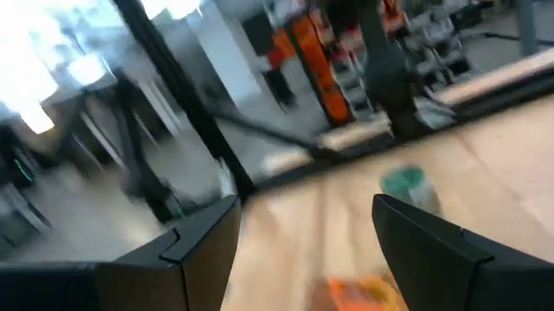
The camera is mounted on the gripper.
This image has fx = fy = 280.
Is the jar at (404,180) within 90 mm of the gripper's fingertips by straight-line distance? Reply YES or NO. -> NO
Looking at this photo, which direction (right or left) should the gripper shift to avoid the pouch at (363,289)? -> left
In this photo, which way must the pouch at (363,289) travel vertically to reach the jar at (404,180): up or down? -> up
If the gripper travels 90 mm the way it's pointing, do its fingertips stop short of the point level with the pouch at (363,289)? Reply YES or NO. -> YES
